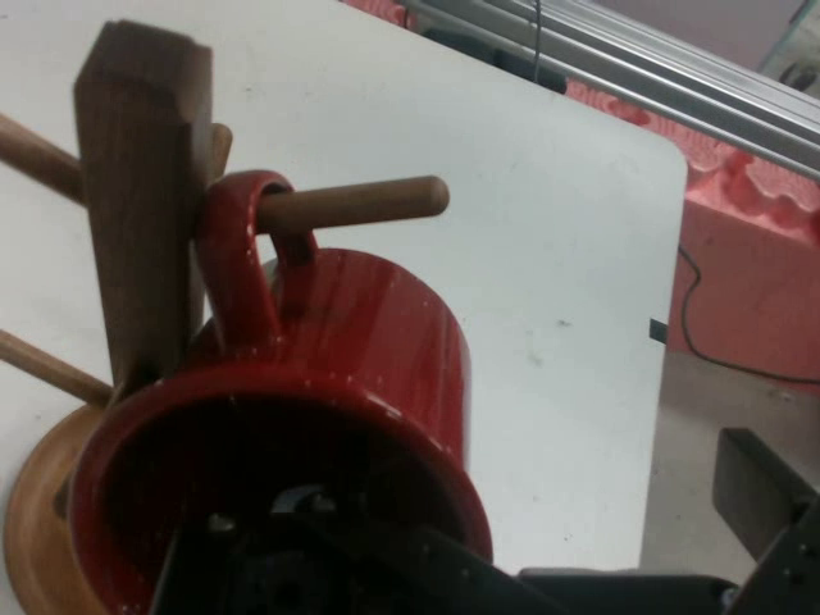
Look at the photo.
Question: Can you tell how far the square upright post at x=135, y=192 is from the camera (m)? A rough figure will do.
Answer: about 0.17m

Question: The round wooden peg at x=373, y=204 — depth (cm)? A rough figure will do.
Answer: about 18cm

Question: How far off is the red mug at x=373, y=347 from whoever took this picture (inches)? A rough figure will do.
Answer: about 7in

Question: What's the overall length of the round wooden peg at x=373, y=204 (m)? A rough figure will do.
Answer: about 0.05m

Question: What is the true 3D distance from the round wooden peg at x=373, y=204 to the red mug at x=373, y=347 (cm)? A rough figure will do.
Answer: about 3cm

